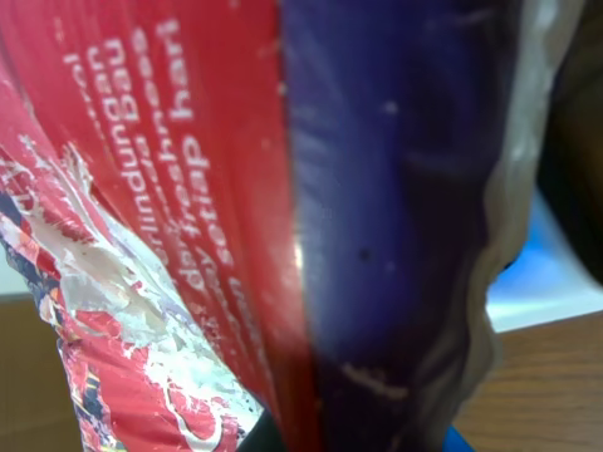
front-most of the surface at x=587, y=183, the surface at x=510, y=398: surface at x=587, y=183
viewer distance to the surface at x=587, y=121 (cm): 16.3
the surface at x=602, y=244 depth from viewpoint (cm): 15.8
real distance the surface at x=574, y=347 to the surface at x=587, y=183 (cm): 7.1
